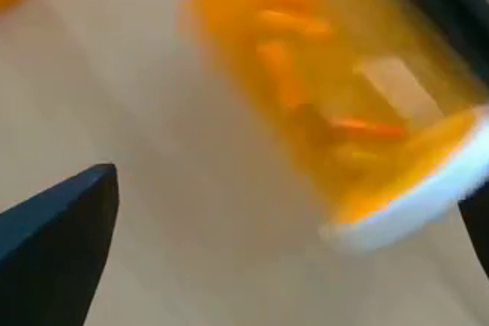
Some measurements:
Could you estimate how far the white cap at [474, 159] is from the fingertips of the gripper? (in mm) Approx. 39 millimetres
